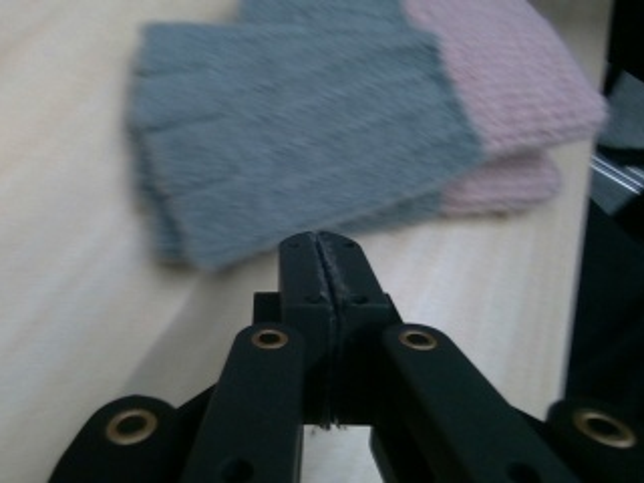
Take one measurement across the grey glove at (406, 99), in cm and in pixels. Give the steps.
True size ≈ 15.4 cm
Edges: (135, 153), (576, 67)
Size in pixels = sqrt((576 - 135)^2 + (153 - 67)^2) = 449 px
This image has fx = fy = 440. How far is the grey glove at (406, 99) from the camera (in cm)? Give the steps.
Depth = focal length * true size / size in pixels = 440 * 15.4 / 449 = 15.1 cm
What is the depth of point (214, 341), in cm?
12.6
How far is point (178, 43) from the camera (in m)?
0.16
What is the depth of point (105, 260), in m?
0.13
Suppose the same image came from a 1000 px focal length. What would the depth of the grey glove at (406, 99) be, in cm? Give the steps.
Depth = focal length * true size / size in pixels = 1000 * 15.4 / 449 = 34.3 cm
